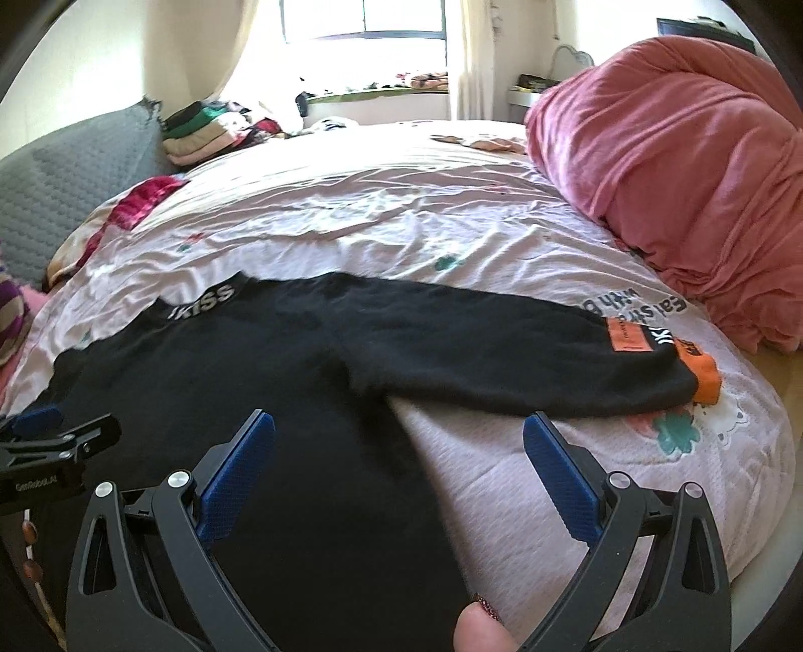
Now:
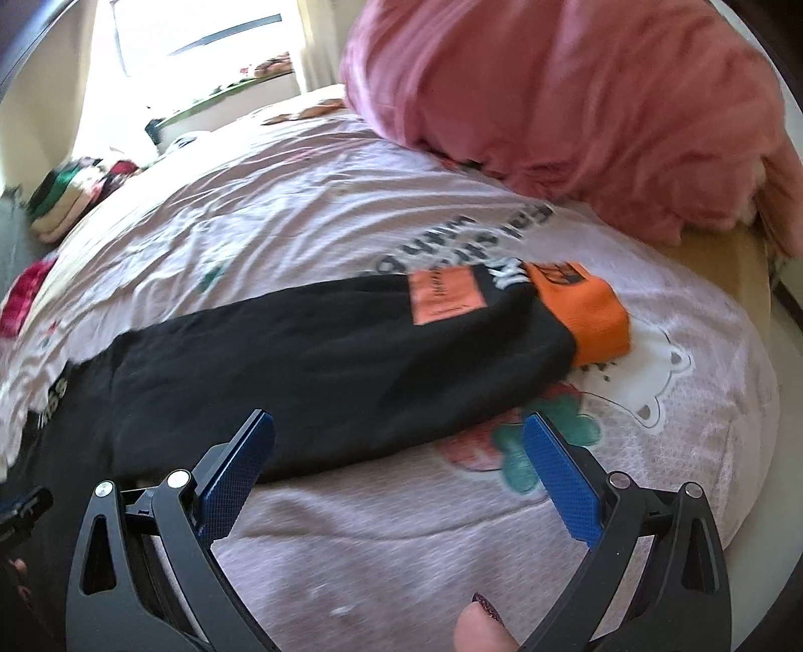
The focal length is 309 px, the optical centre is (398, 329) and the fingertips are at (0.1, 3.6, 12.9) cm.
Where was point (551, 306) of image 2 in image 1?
[685, 362]
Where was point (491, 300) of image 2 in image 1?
[654, 349]
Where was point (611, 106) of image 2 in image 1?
[741, 243]
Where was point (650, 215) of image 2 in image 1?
[742, 326]
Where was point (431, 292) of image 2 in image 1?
[621, 333]
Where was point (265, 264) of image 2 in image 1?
[499, 271]
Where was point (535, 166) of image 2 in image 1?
[681, 269]
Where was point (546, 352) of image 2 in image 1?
[681, 386]
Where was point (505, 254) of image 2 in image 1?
[656, 324]
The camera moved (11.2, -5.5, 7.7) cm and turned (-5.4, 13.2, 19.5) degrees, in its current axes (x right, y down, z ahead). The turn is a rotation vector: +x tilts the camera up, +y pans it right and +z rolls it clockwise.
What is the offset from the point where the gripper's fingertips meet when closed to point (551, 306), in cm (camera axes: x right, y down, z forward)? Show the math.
Same point in image 1: (685, 362)
Lens distortion: too large to triangulate
Depth by eye ≈ 15.1 cm
Right of the camera ≈ 8.2 cm
Down from the camera ≈ -1.2 cm
Offset = (right, down, depth) - fingertips = (8.2, -1.2, 15.1) - (0.1, 3.6, 12.9) = (8.1, -4.8, 2.2) cm
Between the fingers? no
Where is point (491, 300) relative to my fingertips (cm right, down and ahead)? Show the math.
Same point in image 1: (654, 349)
Lens distortion: too large to triangulate
Depth by eye ≈ 16.9 cm
Right of the camera = (x - centre x) * depth / focal length = (491 - 398) * 16.9 / 309 = 5.1 cm
Down from the camera = (y - centre y) * depth / focal length = (300 - 329) * 16.9 / 309 = -1.6 cm
Offset = (right, down, depth) - fingertips = (5.1, -1.6, 16.9) - (0.1, 3.6, 12.9) = (5.0, -5.2, 4.0) cm
Between the fingers? no
